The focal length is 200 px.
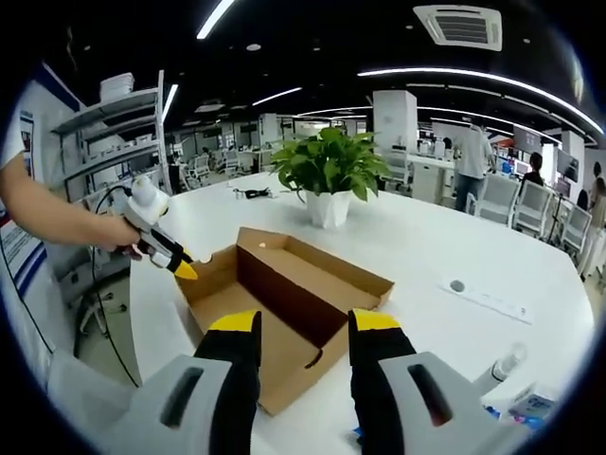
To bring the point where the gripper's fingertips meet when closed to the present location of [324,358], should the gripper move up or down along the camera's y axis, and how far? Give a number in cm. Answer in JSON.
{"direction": "down", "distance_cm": 10.3}

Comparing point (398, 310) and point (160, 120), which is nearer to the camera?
point (398, 310)

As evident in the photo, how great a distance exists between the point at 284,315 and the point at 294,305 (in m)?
0.045

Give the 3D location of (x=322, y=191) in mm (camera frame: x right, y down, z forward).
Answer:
(53, -95, 588)

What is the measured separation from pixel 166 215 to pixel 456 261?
1.278 m

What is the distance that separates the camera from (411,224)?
65.4 centimetres

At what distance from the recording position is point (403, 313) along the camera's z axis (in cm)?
31.7

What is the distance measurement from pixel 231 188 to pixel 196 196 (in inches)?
10.11

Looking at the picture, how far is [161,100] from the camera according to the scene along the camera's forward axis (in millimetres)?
1311

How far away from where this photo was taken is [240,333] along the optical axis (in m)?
0.080

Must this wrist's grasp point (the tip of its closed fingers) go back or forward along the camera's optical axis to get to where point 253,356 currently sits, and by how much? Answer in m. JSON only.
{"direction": "back", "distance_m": 0.062}

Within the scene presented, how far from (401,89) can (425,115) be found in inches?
54.32

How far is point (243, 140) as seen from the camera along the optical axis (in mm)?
6031

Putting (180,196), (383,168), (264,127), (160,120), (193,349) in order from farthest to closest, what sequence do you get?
1. (264,127)
2. (160,120)
3. (180,196)
4. (383,168)
5. (193,349)

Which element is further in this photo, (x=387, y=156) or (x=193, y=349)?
(x=387, y=156)

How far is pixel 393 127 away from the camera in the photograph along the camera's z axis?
15.398ft

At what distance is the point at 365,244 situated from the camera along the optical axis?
0.559m

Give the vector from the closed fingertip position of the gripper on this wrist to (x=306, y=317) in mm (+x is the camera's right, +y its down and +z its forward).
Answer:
(-8, 93, 167)

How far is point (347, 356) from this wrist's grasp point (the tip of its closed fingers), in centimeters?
20.2

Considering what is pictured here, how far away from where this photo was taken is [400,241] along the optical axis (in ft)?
1.821

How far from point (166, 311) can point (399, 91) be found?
614.1 centimetres

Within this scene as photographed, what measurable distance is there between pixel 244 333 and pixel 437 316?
37.5cm

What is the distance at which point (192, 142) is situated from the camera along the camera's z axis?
5.233 meters

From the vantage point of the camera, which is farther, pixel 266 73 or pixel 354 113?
pixel 354 113

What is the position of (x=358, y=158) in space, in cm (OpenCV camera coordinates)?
(16.2, -19.6, 56.3)

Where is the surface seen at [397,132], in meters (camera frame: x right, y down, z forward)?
(2.559, -2.531, 4.671)

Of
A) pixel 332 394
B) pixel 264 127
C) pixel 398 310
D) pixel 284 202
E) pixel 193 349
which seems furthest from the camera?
pixel 264 127
